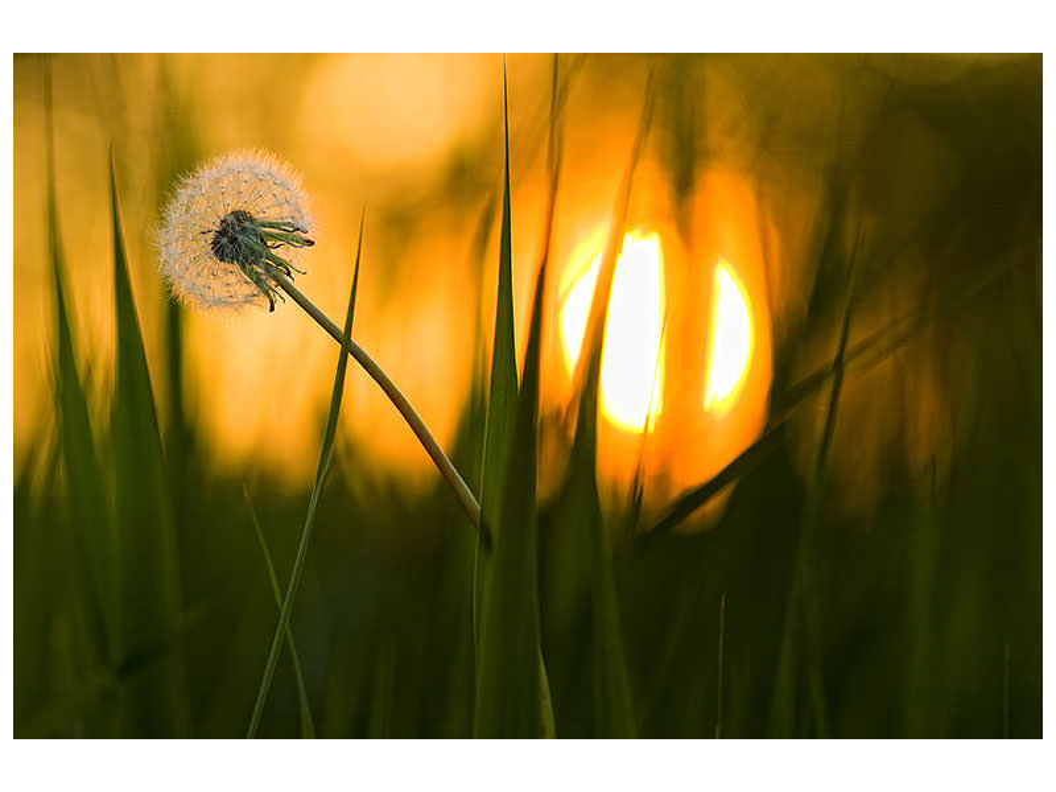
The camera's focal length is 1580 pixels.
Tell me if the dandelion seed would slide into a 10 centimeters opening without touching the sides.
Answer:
Yes
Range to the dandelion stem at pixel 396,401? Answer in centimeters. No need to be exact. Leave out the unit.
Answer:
39
